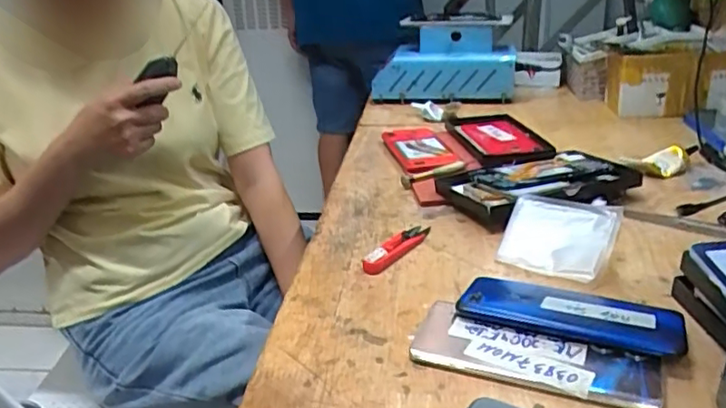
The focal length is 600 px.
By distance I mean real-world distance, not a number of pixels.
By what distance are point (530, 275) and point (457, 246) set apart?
0.08 m

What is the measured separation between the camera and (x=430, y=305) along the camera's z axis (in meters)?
0.47

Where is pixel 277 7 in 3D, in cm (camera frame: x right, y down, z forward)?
(-24.4, -56.0, 172.2)

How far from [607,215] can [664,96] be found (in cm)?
40.2

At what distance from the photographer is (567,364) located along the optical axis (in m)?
0.40

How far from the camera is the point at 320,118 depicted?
1.79m

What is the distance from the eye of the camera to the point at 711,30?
0.84 metres

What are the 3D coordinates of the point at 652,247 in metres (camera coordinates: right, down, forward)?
(0.263, 0.040, 0.549)

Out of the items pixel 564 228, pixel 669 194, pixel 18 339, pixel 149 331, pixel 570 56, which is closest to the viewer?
pixel 564 228

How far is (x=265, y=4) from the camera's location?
1.69m

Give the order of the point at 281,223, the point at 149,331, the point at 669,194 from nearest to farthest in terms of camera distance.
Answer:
the point at 669,194 → the point at 149,331 → the point at 281,223

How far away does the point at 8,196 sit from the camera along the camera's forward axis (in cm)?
70.7

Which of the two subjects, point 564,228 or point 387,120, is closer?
point 564,228

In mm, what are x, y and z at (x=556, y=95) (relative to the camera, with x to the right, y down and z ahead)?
(316, -177, 985)

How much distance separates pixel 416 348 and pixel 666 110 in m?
0.61

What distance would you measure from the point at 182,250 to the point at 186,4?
1.012ft

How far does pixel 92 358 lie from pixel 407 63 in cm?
60.0

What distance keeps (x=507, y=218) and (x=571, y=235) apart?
64 millimetres

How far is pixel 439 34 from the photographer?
95.0cm

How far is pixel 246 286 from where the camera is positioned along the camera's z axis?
32.65 inches

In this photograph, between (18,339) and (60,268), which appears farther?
(18,339)

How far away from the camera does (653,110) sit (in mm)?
842

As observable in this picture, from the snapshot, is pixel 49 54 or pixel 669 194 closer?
pixel 669 194
